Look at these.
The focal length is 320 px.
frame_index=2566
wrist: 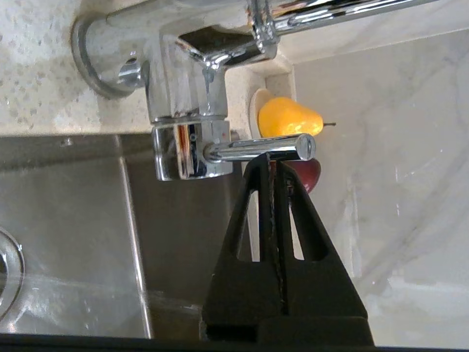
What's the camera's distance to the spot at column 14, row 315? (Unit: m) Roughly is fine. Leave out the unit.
0.37
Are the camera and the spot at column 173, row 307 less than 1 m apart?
yes
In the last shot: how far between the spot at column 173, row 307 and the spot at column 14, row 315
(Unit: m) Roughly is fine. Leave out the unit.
0.23
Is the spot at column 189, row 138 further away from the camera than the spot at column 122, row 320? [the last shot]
no
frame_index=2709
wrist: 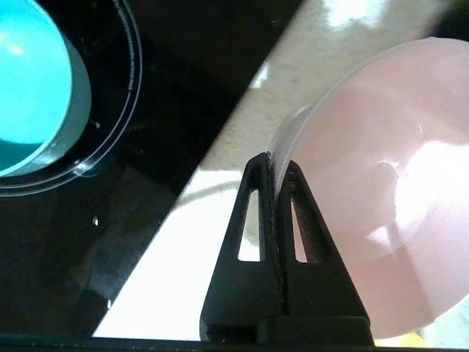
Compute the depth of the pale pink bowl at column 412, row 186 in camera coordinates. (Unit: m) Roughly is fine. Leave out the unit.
0.18
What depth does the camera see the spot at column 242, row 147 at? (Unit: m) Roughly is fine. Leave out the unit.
0.25
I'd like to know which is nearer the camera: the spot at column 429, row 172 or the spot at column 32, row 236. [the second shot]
spot at column 429, row 172
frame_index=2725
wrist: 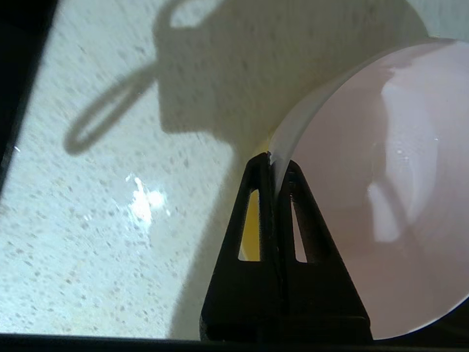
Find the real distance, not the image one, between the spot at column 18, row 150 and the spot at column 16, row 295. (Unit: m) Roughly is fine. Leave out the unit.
0.10
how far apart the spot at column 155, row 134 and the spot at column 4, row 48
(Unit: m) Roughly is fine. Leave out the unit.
0.09
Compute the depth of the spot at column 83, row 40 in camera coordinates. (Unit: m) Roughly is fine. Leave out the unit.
0.18
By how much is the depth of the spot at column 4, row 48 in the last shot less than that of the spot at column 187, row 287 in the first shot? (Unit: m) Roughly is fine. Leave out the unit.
0.35
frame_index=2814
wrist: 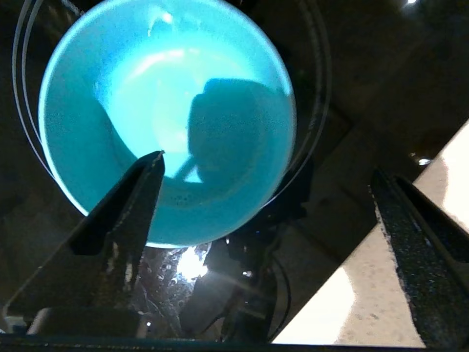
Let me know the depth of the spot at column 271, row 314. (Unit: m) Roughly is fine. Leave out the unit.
0.21
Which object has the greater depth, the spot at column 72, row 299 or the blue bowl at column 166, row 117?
blue bowl at column 166, row 117
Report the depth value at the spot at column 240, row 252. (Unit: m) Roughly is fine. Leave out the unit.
0.20
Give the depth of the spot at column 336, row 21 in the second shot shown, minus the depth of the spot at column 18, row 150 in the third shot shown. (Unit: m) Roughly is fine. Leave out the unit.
0.07
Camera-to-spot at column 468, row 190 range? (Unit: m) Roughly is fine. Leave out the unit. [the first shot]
0.46
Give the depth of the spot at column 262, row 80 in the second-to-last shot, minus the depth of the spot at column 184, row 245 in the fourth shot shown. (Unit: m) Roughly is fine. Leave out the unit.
0.06
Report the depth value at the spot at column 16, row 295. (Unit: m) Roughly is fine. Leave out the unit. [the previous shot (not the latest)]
0.22
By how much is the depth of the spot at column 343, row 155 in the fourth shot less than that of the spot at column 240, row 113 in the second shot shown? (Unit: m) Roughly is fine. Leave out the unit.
0.05
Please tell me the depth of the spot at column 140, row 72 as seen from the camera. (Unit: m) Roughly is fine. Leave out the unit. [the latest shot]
0.18
